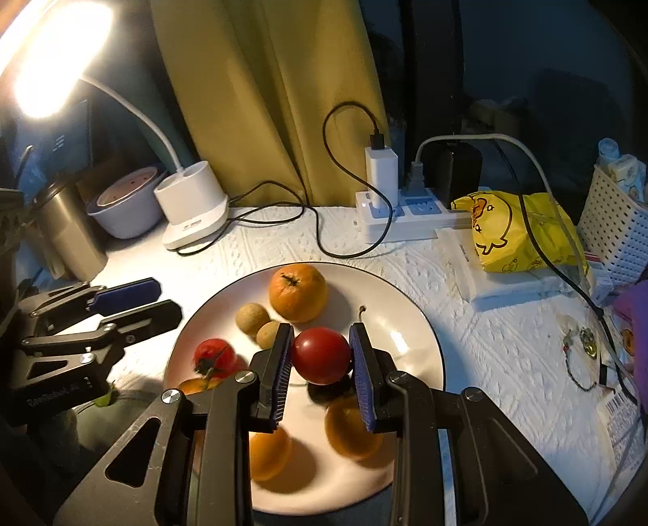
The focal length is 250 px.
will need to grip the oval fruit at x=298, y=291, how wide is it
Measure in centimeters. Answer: ~4.0 centimetres
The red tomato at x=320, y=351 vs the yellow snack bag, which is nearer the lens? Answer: The red tomato
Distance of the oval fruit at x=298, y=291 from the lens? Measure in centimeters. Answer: ~16.2 centimetres
